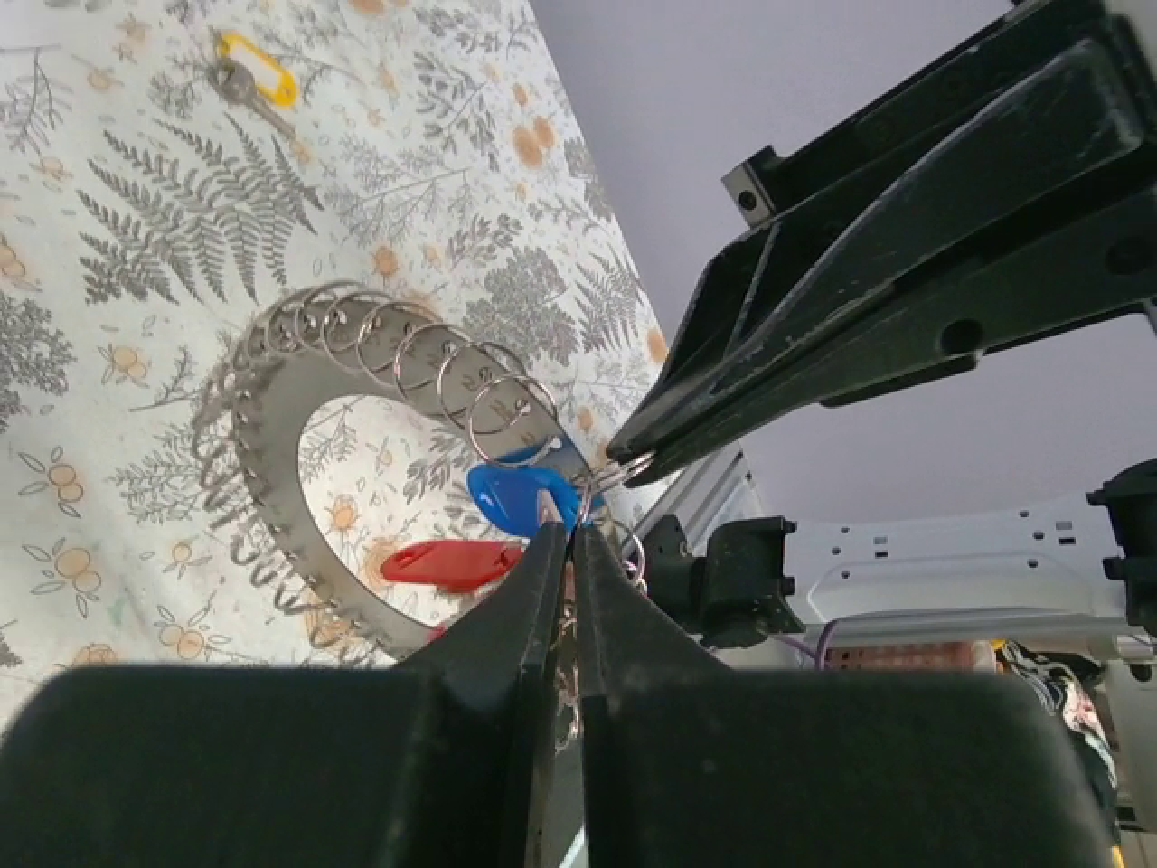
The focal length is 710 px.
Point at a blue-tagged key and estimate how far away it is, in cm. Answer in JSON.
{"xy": [503, 492], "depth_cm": 16.4}
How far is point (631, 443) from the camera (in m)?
0.164
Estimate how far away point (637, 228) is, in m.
0.806
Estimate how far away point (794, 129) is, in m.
0.694
